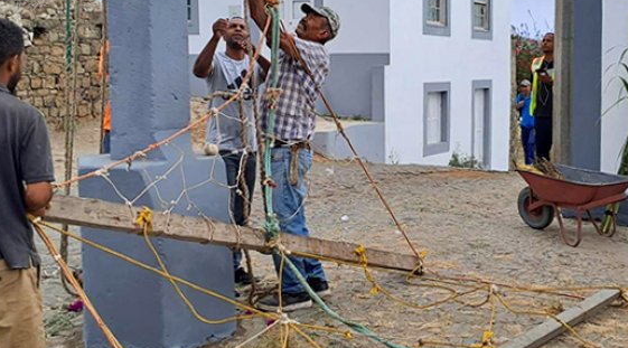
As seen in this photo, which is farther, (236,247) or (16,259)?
(236,247)

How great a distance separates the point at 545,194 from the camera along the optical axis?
25.8 ft

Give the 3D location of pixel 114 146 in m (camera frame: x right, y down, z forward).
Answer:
(-1.12, -0.16, 5.06)

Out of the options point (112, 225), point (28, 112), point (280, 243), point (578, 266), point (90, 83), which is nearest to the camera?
point (28, 112)

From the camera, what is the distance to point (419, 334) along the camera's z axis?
17.3 feet

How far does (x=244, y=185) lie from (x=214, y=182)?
587mm

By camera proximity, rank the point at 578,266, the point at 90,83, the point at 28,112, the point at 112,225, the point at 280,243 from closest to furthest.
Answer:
1. the point at 28,112
2. the point at 112,225
3. the point at 280,243
4. the point at 578,266
5. the point at 90,83

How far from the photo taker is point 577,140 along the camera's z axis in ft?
28.7

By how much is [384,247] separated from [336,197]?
283cm

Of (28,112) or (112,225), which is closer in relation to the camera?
(28,112)

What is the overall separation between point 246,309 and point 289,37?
1.63 metres

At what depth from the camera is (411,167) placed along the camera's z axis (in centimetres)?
1325

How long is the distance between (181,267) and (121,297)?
37 centimetres

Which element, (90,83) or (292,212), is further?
(90,83)

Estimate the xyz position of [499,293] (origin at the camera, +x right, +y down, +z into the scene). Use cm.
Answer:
(122, 79, 601)

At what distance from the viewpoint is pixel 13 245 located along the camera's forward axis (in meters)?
3.39

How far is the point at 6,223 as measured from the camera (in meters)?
3.38

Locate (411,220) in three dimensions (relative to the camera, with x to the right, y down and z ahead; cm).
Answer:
(96, 46, 897)

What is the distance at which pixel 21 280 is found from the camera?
11.3ft

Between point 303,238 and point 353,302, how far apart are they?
3.33 feet

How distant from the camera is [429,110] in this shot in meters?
18.3

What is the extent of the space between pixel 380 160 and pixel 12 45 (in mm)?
13081

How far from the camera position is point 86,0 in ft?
54.1
